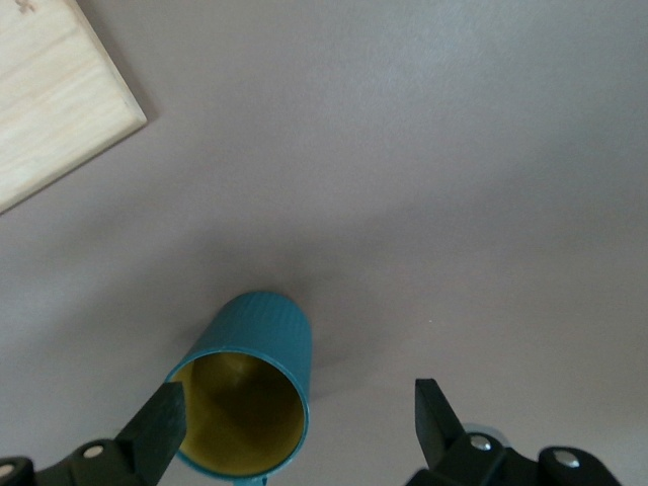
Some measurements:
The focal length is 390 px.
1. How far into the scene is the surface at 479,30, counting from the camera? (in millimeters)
253 millimeters
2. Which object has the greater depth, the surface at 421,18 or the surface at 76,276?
the surface at 76,276
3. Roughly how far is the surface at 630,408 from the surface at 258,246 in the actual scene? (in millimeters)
317 millimeters
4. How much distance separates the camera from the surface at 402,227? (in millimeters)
281 millimeters
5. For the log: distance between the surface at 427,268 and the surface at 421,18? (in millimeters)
168 millimeters
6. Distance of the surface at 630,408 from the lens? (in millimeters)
307 millimeters
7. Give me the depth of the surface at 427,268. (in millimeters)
286 millimeters
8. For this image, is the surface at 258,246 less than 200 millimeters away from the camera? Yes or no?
no
